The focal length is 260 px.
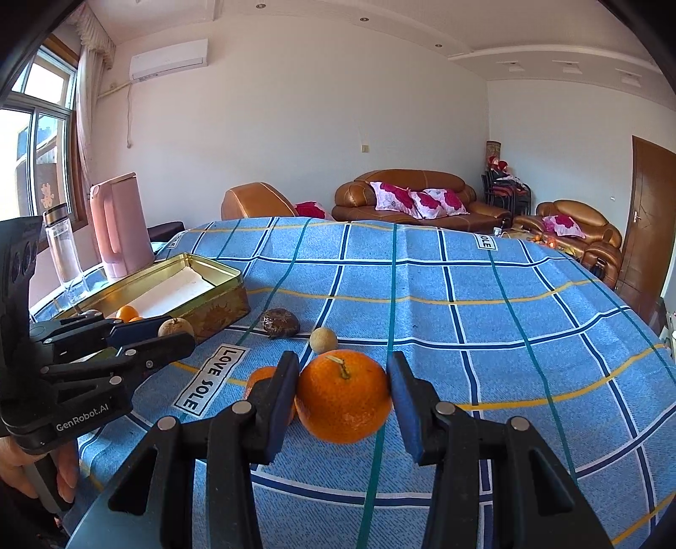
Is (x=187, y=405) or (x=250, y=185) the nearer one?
(x=187, y=405)

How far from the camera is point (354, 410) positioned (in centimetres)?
9.6

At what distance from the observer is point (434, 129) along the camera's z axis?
286.7 cm

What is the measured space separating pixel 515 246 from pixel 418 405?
0.406 meters

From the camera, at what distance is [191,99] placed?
5.343 ft

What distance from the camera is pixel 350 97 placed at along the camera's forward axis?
90.22 inches

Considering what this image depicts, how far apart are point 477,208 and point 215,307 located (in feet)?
11.154

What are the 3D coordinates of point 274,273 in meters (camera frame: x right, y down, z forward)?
(-0.100, -0.027, 0.381)

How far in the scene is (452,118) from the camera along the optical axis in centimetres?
289.9

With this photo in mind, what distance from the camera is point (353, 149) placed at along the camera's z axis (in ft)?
8.478

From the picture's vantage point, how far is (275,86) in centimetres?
193.0

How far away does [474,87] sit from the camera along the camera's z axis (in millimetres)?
2791

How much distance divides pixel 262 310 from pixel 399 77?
3474 mm

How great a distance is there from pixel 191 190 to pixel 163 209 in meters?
0.342

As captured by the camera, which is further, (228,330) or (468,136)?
(468,136)

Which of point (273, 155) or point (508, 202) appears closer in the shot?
point (273, 155)

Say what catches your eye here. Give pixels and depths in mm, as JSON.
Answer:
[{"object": "orange", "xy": [343, 399], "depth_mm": 97}]

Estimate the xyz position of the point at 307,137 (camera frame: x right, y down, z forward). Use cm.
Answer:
(-34.5, -158.7, 232.7)
